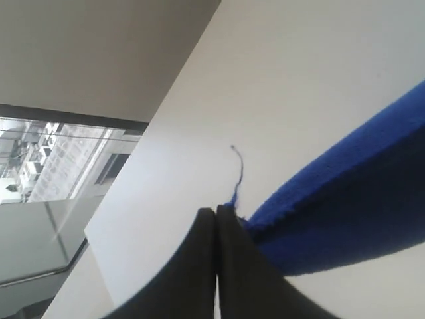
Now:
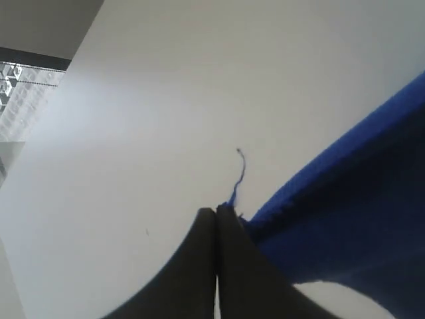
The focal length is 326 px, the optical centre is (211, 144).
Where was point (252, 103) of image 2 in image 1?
[278, 125]
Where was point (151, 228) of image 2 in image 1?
hidden
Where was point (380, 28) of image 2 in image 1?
[344, 77]
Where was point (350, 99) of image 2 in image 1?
[333, 115]
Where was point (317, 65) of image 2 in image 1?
[313, 99]
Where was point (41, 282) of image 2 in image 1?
[133, 275]
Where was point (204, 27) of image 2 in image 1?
[244, 85]
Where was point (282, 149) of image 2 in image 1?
[299, 149]
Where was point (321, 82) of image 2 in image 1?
[316, 108]
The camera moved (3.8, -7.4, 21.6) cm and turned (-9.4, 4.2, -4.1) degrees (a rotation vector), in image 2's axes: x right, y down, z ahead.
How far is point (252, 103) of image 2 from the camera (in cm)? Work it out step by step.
Match in image 1: (278, 125)
Lens distortion: small
With the camera's turn undone = (278, 125) rotated by (9.4, -4.2, 4.1) degrees = (258, 75)
Shift in y = 75 − 103 = -28 px
Pixels from centre = 75 − 144 = -69 px
Depth = (focal length × move down − pixels from centre × move ahead) ÷ shift = (326 × (-7.4) − (-69) × 21.6) ÷ (-28) = (-2412.4 − (-1490.4)) ÷ (-28) = -922 ÷ (-28) = 32.9 cm
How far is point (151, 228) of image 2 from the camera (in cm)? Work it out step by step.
Match in image 1: hidden, so can't triangulate
Estimated depth ≈ 40.0 cm
